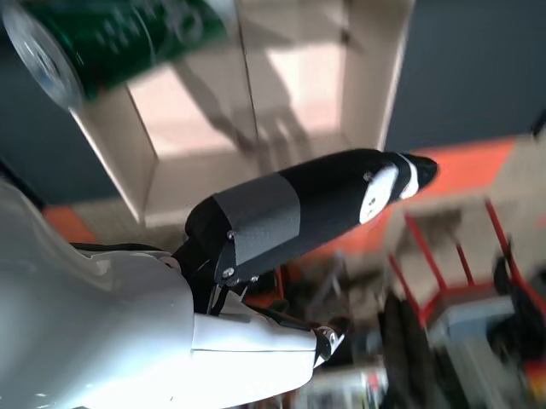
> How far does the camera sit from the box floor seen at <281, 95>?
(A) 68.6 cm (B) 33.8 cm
(B) 33.8 cm
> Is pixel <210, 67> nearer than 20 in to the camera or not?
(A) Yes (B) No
(A) Yes
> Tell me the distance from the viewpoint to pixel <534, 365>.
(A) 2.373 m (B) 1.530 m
(B) 1.530 m
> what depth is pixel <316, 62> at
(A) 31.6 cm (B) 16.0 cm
(A) 31.6 cm
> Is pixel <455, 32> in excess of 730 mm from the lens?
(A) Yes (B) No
(B) No
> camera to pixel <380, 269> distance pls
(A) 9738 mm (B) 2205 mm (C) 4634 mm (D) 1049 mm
(B) 2205 mm
